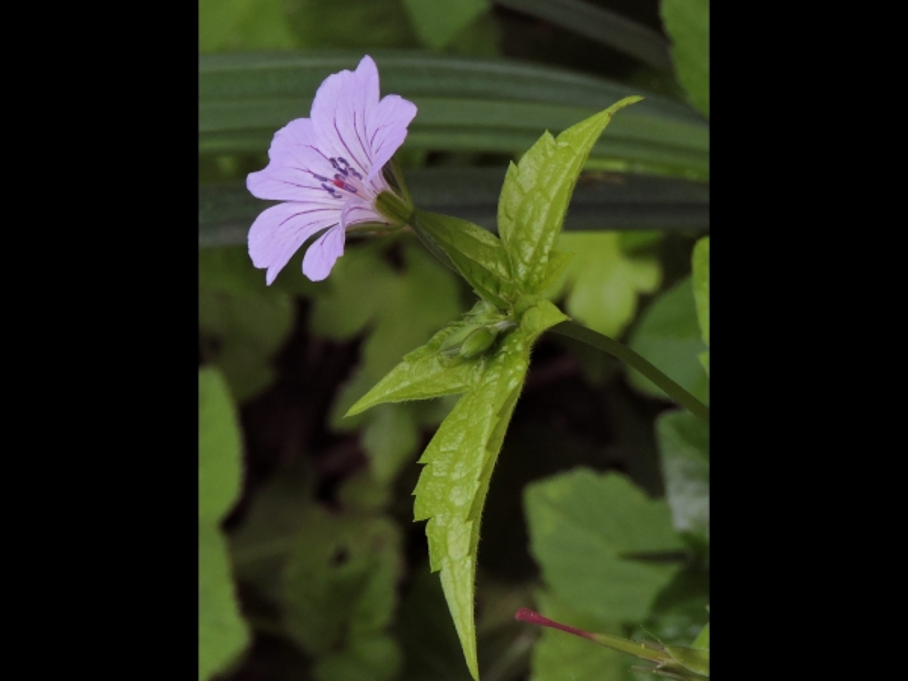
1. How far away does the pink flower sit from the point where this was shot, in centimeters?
approximately 15.2 centimetres
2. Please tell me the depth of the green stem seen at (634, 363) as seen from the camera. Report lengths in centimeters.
approximately 14.5 centimetres
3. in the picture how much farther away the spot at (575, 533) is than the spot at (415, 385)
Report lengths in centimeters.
approximately 7.8 centimetres
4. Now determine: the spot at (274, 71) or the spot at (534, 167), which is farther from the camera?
the spot at (274, 71)
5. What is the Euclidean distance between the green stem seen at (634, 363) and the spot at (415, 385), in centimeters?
approximately 2.4 centimetres
